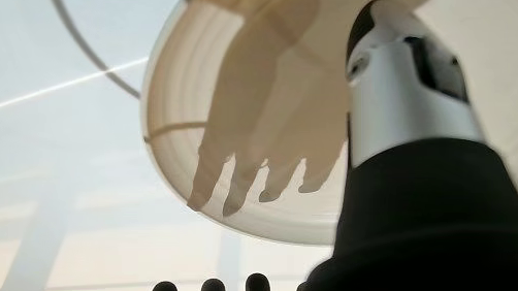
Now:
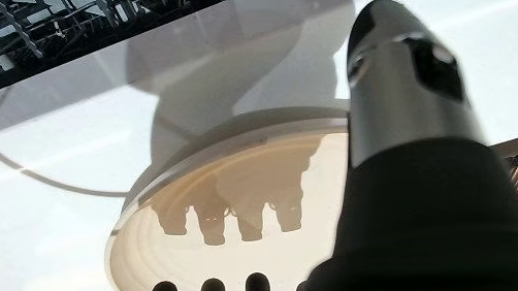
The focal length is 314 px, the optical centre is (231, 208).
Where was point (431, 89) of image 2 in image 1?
on the gripper
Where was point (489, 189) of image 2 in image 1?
on the gripper
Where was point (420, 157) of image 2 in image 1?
on the gripper
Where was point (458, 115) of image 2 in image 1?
on the gripper
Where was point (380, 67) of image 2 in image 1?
on the gripper
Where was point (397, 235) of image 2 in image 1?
on the gripper
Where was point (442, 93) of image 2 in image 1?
on the gripper
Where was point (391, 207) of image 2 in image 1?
on the gripper
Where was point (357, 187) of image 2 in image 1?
on the gripper
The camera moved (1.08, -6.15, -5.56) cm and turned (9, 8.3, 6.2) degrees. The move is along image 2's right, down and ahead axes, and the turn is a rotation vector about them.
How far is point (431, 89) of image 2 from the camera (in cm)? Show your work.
Match in image 1: it moves with the camera, so can't triangulate
Estimated depth ≈ 6.6 cm
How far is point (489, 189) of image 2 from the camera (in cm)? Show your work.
Match in image 1: it moves with the camera, so can't triangulate
Estimated depth ≈ 5.1 cm
